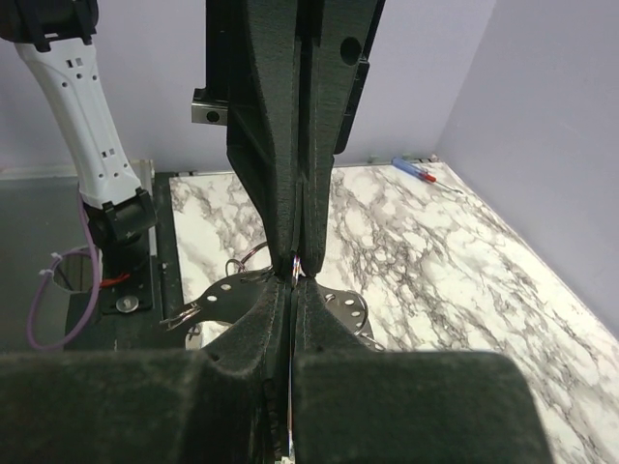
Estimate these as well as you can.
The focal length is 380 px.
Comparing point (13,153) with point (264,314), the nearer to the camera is point (264,314).
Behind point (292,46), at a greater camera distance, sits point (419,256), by 0.604 m.
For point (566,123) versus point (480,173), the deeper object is point (480,173).
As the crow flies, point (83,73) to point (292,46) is 0.393 m.
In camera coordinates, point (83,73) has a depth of 0.414 m.
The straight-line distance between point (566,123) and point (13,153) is 1.053 m.
